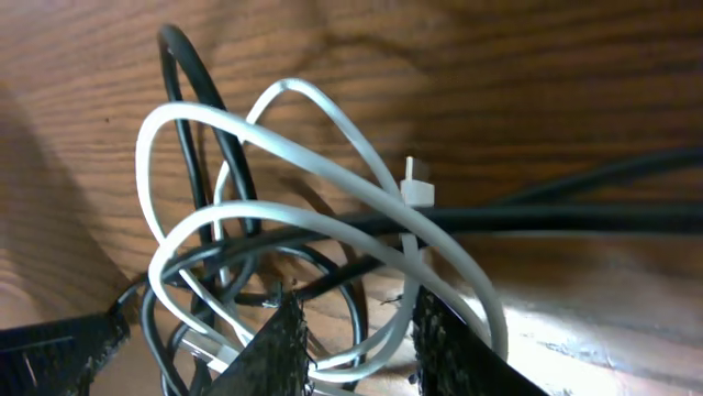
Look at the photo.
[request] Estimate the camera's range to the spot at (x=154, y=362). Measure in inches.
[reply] 7.8 in
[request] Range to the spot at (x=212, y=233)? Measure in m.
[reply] 0.144 m
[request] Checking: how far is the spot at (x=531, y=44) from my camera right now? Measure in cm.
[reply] 8.6 cm
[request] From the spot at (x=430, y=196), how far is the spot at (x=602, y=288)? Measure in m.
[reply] 0.049 m
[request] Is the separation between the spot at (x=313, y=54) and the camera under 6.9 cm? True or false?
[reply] false
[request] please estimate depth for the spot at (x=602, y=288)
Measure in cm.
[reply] 8.9 cm
